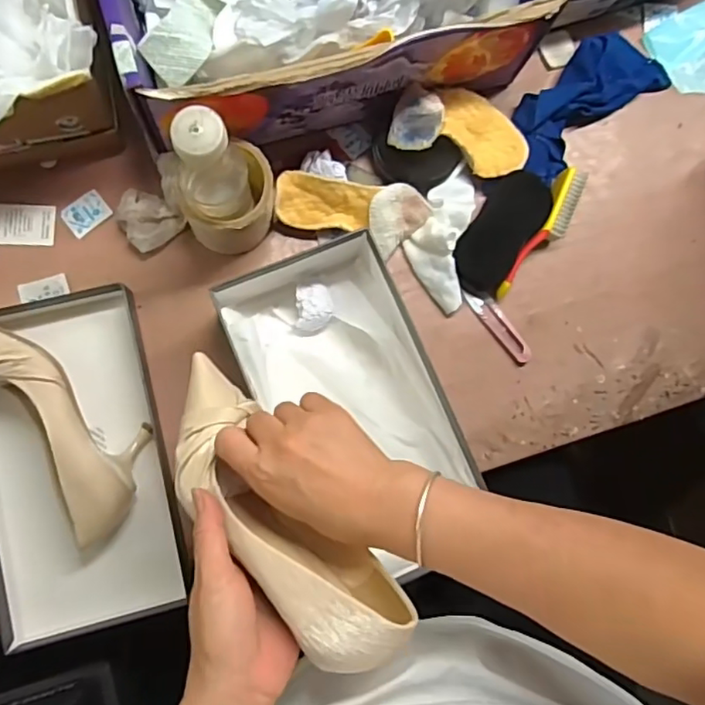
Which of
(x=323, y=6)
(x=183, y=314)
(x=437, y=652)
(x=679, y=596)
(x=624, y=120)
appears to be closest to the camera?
(x=679, y=596)

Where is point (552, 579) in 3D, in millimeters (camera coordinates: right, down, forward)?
(106, 121, 323)

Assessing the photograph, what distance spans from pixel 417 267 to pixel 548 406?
0.197 m

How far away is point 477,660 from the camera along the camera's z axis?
0.389 meters

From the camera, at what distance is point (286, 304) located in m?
0.596

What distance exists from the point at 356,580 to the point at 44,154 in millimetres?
516

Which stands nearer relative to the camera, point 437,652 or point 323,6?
point 437,652

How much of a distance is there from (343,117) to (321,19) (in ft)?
0.348

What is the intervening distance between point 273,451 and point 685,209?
1.803 ft

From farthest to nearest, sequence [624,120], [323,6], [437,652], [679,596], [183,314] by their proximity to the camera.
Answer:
[624,120] > [183,314] > [323,6] > [437,652] > [679,596]

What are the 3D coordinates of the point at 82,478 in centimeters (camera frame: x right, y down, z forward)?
(-23.6, 10.9, 50.8)

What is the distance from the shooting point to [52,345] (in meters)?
0.554

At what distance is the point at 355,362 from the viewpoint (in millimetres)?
588

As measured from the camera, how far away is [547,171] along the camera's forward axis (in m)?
0.644

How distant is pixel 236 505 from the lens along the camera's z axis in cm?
42.1

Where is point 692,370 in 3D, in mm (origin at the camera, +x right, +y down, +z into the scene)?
(353, 18, 632)

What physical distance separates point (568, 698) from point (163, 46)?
23.77 inches

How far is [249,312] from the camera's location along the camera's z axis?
1.926 ft

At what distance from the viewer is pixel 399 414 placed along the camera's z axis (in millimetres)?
579

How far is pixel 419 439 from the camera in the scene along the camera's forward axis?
1.875ft

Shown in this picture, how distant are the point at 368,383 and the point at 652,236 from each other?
354 mm

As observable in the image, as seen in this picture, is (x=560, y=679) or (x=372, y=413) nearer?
(x=560, y=679)

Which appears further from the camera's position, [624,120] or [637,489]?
[637,489]
